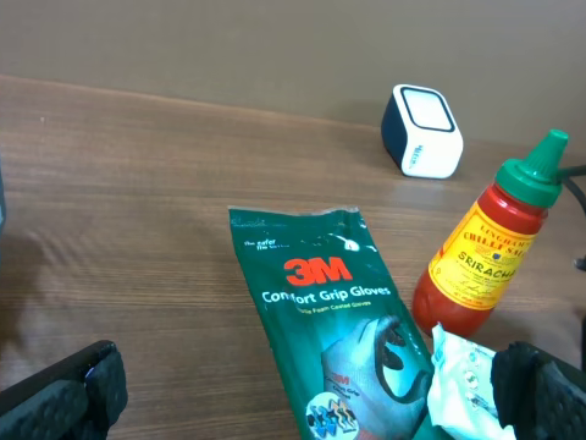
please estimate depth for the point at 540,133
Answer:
Approx. 72.0 cm
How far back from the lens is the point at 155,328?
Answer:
Approx. 29.1 cm
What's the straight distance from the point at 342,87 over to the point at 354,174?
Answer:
Approx. 17.7 cm
